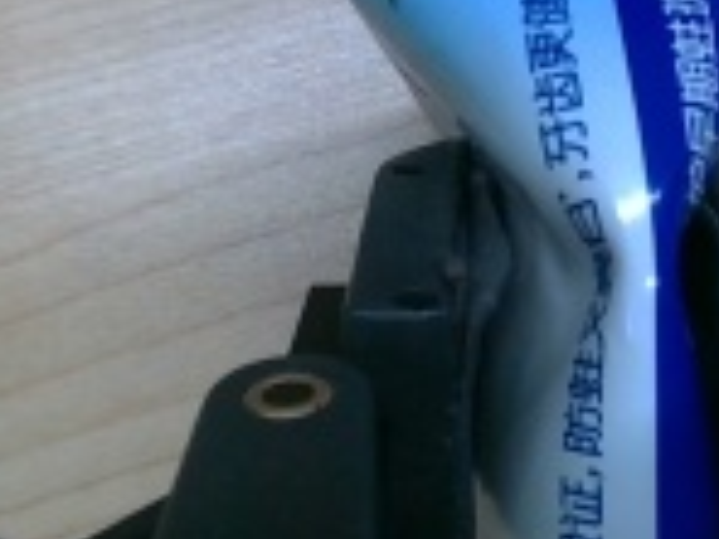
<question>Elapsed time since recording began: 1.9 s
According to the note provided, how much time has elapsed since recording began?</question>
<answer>The elapsed time since recording began is 1.9 s.</answer>
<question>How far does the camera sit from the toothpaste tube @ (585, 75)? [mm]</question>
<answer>80 millimeters</answer>
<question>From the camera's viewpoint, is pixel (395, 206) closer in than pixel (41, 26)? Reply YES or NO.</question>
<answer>YES</answer>
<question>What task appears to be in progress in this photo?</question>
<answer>Grasping a toothpaste tube</answer>
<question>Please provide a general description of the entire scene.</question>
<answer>A black gripper finger presses against a shiny white and blue tube printed with Chinese text about teeth. A pale surface with a wood grain fills the background. Another dark shape is partly visible at the right edge.</answer>
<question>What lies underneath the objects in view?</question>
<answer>A pale wood-grain surface</answer>
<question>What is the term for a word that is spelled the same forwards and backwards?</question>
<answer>Such a word is called a palindrome.</answer>
